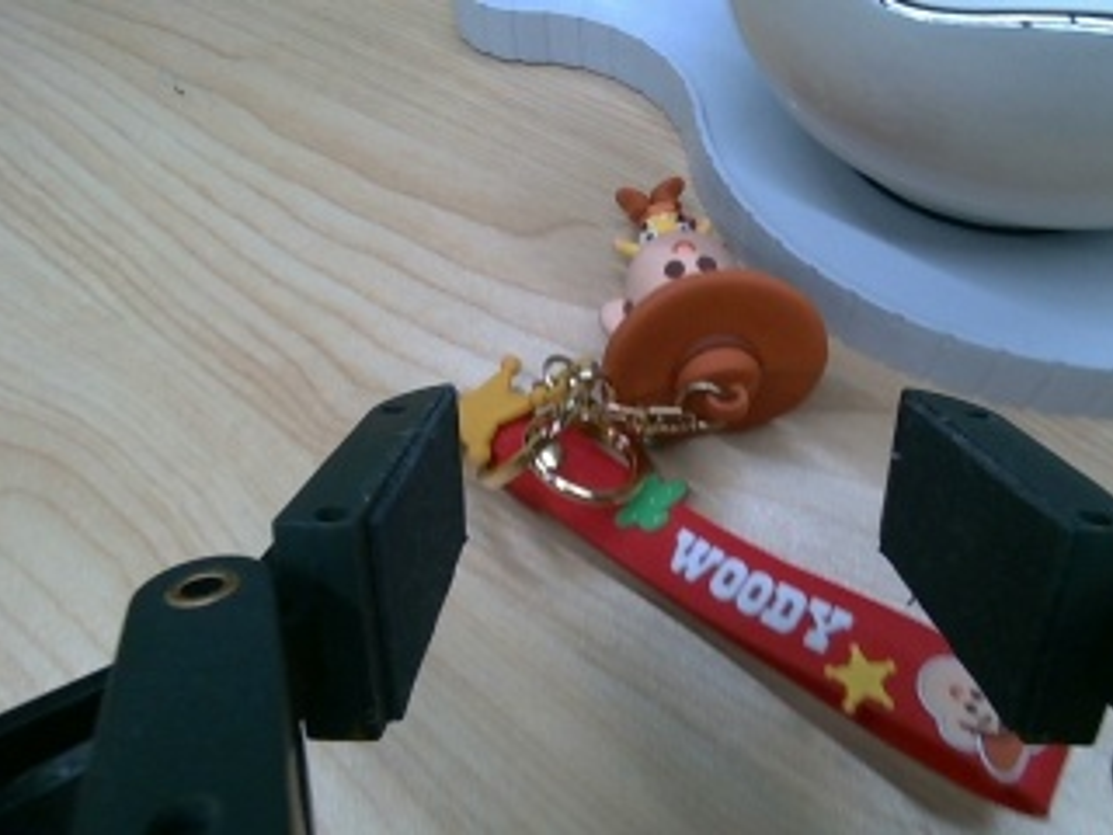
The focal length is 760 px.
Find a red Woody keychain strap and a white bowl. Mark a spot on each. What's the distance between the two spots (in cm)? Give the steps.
Red Woody keychain strap: pixel (846, 648), depth ≈ 11.8 cm
White bowl: pixel (1100, 113), depth ≈ 10.7 cm
Offset across the image ≈ 8.6 cm
Depth offset = 11.8 − 10.7 = 1.1 cm
Total distance = √(offset across the image² + depth offset²) = √(8.6² + 1.1²) = 8.7 cm
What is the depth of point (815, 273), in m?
0.16
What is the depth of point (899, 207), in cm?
16.6
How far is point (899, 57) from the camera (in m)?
0.11
